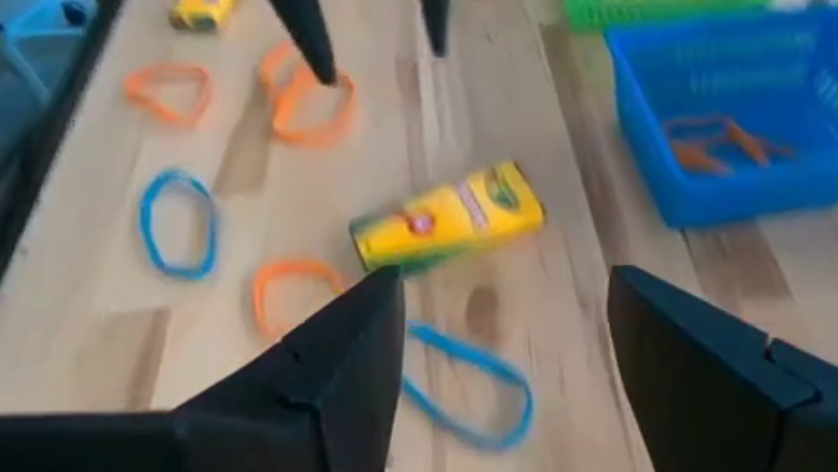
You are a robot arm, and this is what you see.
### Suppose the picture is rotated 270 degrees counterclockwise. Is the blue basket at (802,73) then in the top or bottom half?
bottom

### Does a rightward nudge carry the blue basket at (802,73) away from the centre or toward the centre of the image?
away from the centre

